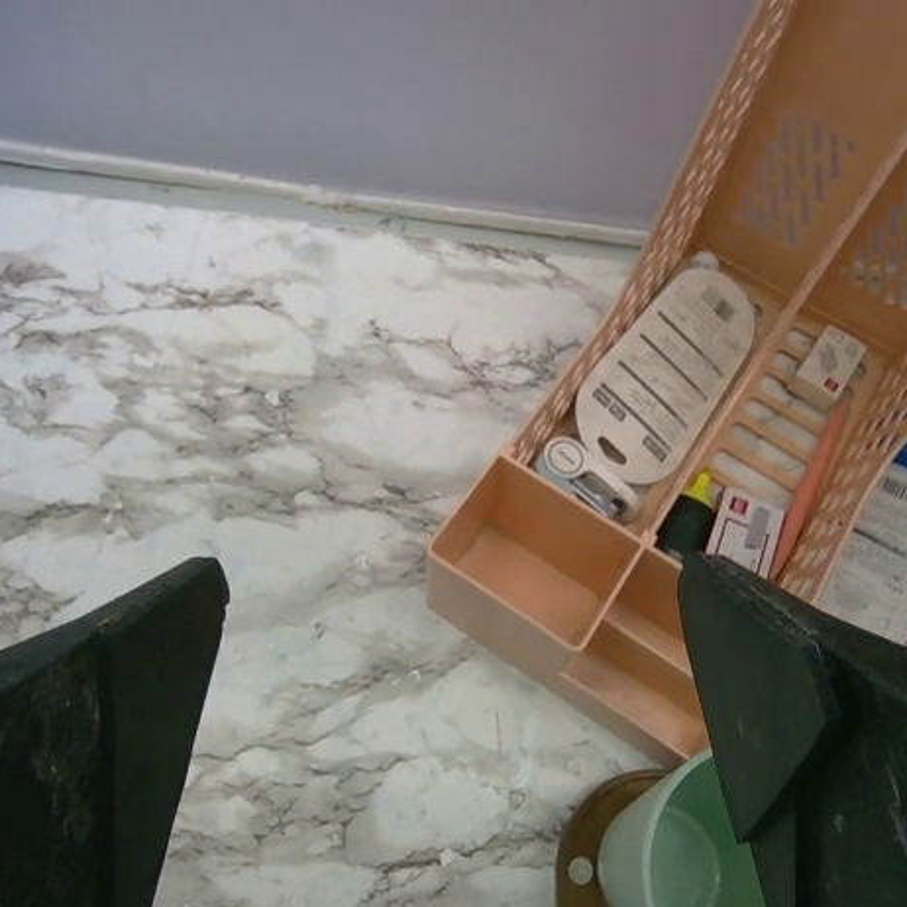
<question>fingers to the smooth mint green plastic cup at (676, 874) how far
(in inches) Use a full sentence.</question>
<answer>The distance from the fingertips to the smooth mint green plastic cup at (676, 874) is 11.2 in.</answer>
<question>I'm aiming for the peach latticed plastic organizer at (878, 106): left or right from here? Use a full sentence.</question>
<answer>Compared with the jaws, the peach latticed plastic organizer at (878, 106) is off to the right.</answer>
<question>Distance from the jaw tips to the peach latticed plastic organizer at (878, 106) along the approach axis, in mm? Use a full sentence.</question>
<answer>Along where the gripper points, the separation between its tips and the peach latticed plastic organizer at (878, 106) is 320 mm.</answer>
